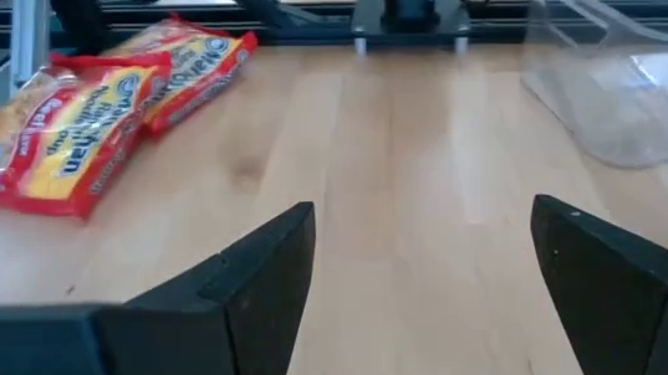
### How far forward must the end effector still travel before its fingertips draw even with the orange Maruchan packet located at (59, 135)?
The orange Maruchan packet located at (59, 135): 0.170 m.

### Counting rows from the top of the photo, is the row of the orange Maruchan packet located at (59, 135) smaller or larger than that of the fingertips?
The row number is smaller for the orange Maruchan packet located at (59, 135).

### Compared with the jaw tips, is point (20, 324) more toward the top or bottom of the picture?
Point (20, 324) is nearer the bottom of the picture than the jaw tips.

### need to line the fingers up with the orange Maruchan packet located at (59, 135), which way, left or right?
From what I can see, left.

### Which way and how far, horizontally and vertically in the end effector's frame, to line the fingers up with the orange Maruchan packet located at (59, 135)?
Move 0.235 m left and 0.030 m down.

